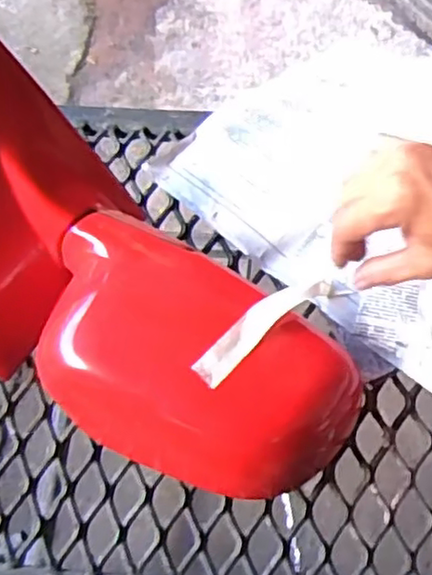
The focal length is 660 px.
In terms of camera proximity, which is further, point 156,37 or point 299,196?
point 156,37

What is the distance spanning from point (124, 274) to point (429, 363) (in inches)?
8.53

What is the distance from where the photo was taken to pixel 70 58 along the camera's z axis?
1.299m

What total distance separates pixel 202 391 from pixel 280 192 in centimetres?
19.6

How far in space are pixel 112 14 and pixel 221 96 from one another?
1.057 ft

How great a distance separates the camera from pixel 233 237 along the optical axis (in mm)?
515

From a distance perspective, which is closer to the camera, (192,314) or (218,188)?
(192,314)

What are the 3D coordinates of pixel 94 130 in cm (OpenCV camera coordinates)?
(-10.9, -14.1, 59.6)

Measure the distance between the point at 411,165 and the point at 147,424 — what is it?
217 mm

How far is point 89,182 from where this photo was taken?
0.475m

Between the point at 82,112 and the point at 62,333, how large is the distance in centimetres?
25.6

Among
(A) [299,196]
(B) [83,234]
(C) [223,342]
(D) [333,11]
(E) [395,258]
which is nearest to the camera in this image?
(E) [395,258]

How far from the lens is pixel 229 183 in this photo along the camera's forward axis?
53.2cm

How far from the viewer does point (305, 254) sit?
19.92 inches

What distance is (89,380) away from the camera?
409 millimetres

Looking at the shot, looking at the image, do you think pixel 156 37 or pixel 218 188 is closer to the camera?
pixel 218 188

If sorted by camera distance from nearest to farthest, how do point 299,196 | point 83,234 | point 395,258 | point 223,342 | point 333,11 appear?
point 395,258, point 223,342, point 83,234, point 299,196, point 333,11

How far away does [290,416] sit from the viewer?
0.408m

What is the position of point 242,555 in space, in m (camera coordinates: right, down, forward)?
(0.018, 0.174, 0.445)

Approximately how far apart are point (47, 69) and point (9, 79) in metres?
0.910

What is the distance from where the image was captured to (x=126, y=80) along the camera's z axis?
126.8 cm

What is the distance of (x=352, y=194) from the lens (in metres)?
0.370

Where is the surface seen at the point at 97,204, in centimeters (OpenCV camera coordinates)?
(-8.3, -5.8, 47.0)
